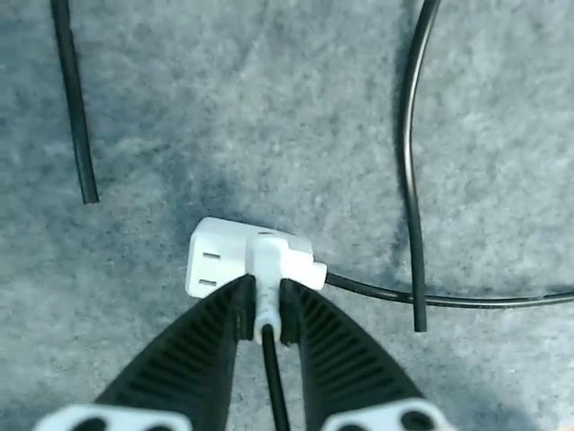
The distance between the camera and the white two-prong plug at [270, 264] comes out to 0.137 meters.
The distance between the camera and the white outlet socket block at [211, 260] comes out to 0.163 meters.
The distance between the camera and the spot at pixel [333, 133] comes out to 0.157 meters.
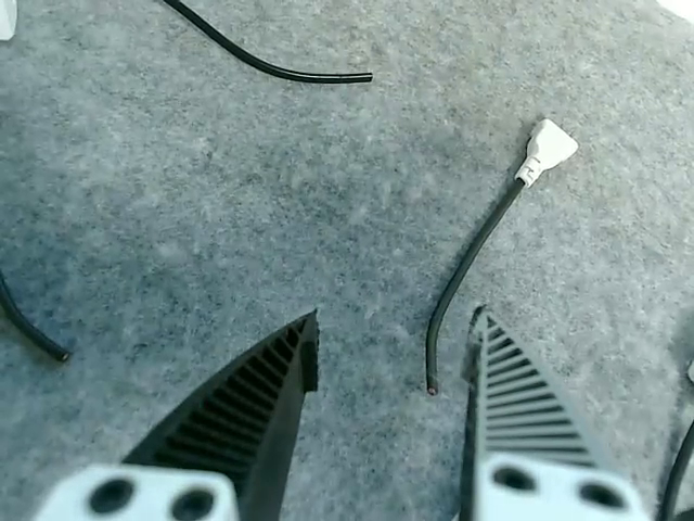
The distance between the camera and the spot at pixel [213, 391] comes out to 0.101 meters.
The distance between the camera and the spot at pixel [512, 348] comes out to 0.109 meters.
The distance between the camera and the spot at pixel [220, 455] comes out to 0.087 meters.
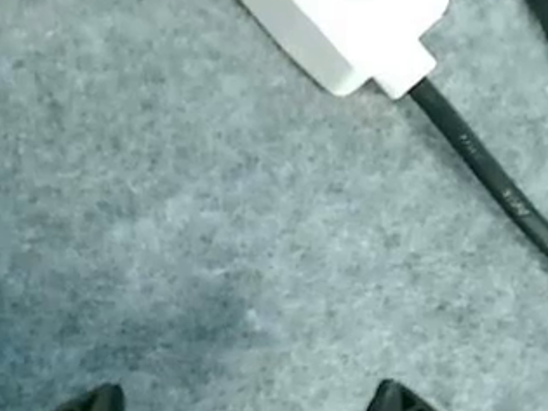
The distance between the camera and the spot at pixel [340, 218] comes out to 0.164 meters.
The distance between the camera and the spot at pixel [449, 368] comes out to 0.160 meters.
The distance between the camera and the spot at pixel [240, 279] comes out to 0.156 meters.
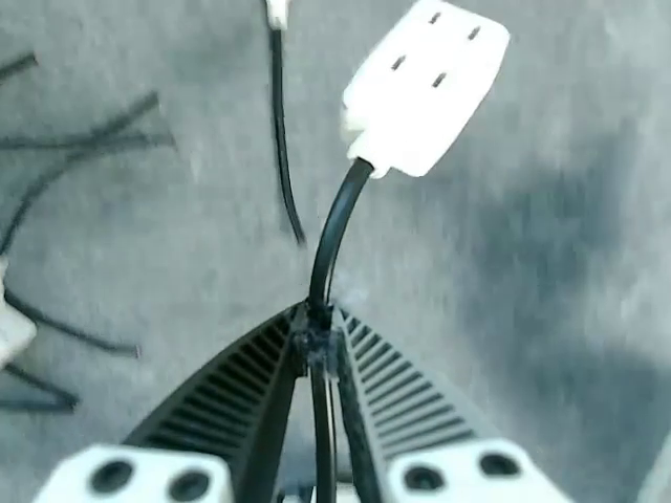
The distance between the camera and the white outlet block at [425, 89] comes out to 0.132 meters.
The distance between the camera and the spot at pixel [199, 441] comes out to 0.085 meters.
The distance between the camera and the grey carpet at [545, 262] comes out to 0.262 meters.
